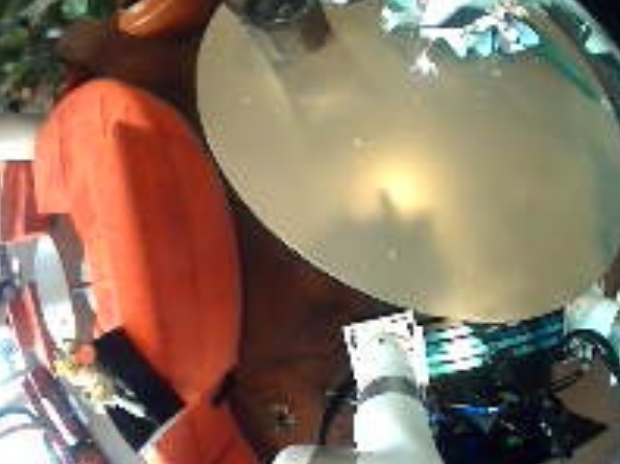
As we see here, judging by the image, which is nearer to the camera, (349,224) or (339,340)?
(349,224)

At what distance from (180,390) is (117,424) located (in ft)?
1.07

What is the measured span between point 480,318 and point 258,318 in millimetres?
1028

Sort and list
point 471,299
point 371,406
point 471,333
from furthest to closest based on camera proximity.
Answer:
point 471,333 > point 471,299 > point 371,406

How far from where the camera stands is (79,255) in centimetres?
118.5

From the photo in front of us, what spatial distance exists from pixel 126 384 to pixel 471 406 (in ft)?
2.92

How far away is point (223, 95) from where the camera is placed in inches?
15.20

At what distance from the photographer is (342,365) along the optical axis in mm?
1008

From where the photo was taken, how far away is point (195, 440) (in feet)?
2.65

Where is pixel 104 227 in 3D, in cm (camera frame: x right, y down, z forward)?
(-67.6, -6.5, 62.8)

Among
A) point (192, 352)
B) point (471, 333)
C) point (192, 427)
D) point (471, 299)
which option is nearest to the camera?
point (471, 299)

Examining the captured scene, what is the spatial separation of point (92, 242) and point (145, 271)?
76.6 cm

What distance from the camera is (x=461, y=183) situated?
0.30 m

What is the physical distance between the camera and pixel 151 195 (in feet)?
2.27

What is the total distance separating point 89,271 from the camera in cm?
98.9

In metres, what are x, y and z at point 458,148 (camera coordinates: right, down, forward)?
(0.204, -0.126, 0.303)

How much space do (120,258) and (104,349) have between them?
11.94 inches

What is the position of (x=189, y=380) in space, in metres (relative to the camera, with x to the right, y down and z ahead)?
(-0.451, 0.533, 0.675)

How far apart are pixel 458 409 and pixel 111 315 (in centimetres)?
147.3

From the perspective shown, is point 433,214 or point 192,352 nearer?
point 433,214

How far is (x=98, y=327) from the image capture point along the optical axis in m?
0.99

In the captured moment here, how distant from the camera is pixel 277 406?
1083mm

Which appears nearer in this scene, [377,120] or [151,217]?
[377,120]
